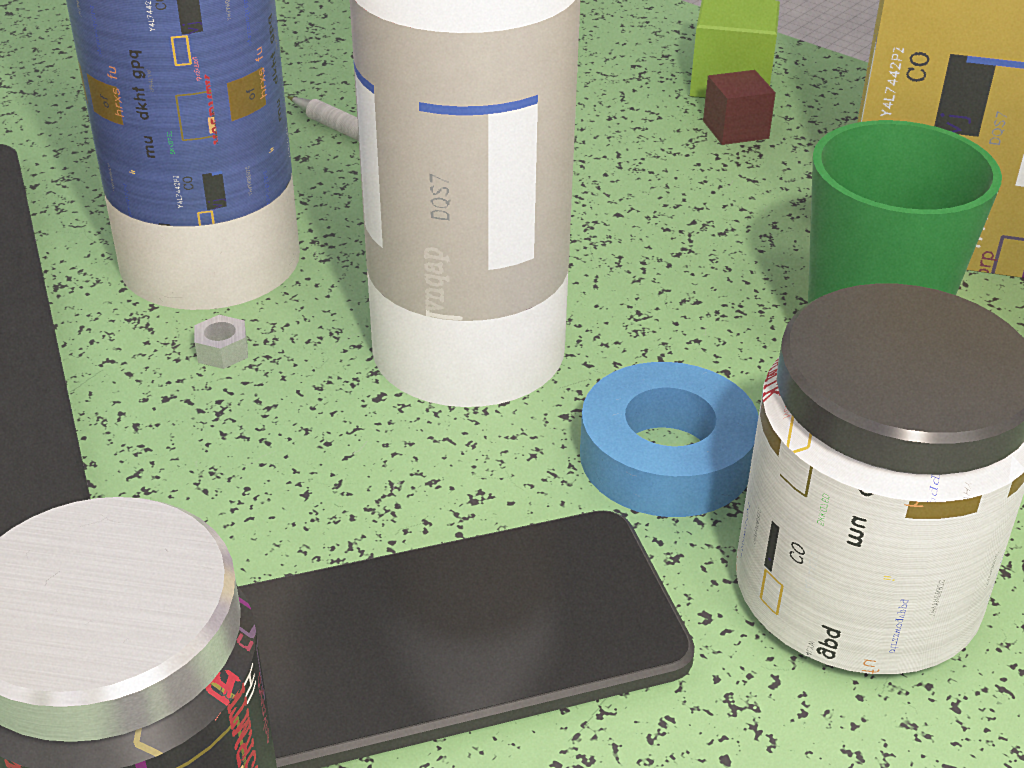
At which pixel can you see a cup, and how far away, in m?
(898,179), 0.535 m

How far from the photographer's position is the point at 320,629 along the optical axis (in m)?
0.434

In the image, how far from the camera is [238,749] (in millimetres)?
310

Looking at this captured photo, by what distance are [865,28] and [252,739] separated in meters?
2.184

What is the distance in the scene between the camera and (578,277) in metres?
0.597

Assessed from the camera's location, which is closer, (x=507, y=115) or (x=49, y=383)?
(x=507, y=115)

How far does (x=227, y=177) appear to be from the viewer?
54.3cm

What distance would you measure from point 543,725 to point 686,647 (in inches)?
1.97

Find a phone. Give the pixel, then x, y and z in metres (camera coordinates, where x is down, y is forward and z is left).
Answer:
(461, 637), at (0.077, 0.432, 0.015)

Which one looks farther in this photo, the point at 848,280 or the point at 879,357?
the point at 848,280

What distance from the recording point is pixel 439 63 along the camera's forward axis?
1.453 ft

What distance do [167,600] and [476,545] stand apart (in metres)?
0.178

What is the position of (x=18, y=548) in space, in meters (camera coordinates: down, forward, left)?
(0.036, 0.306, 0.107)

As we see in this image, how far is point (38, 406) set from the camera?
50.9 cm

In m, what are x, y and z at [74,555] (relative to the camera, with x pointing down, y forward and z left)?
(0.037, 0.304, 0.094)

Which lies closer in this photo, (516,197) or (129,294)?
(516,197)

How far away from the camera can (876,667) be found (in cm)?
42.3

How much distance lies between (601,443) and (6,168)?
1.058 ft

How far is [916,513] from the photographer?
38.3 centimetres
